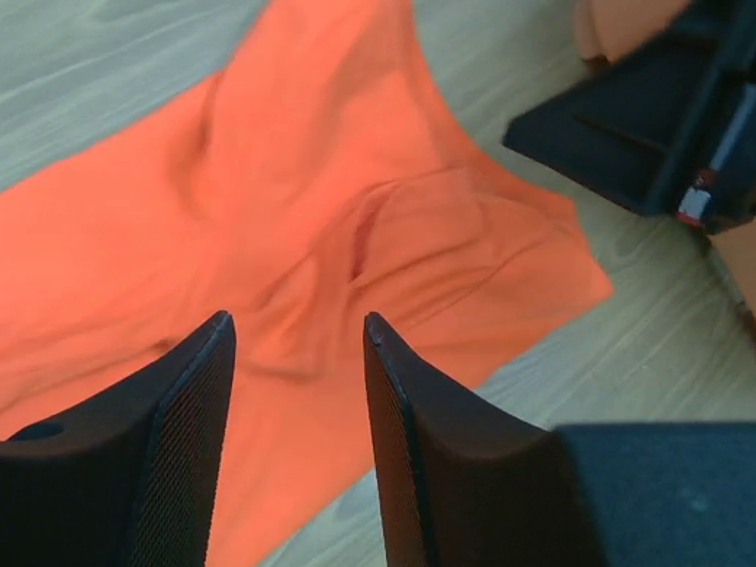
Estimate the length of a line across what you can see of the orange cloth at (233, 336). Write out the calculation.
Actual size ≈ 20.5 cm
Edge pixels: (89, 149), (348, 485)
Size in pixels = sqrt((348 - 89)^2 + (485 - 149)^2) = 424 px
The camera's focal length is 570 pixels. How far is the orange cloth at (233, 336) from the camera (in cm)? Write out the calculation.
Distance = focal length * actual size / size in pixels = 570 * 20.5 / 424 = 27.6 cm
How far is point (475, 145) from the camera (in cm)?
34.1
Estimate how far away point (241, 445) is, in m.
0.270
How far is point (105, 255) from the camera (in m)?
0.262
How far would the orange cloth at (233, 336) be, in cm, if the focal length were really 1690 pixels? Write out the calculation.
Distance = focal length * actual size / size in pixels = 1690 * 20.5 / 424 = 81.7 cm
